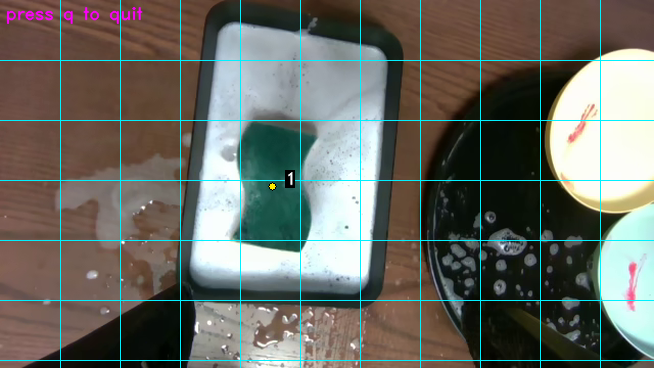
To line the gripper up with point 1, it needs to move 0.053 m to the left.
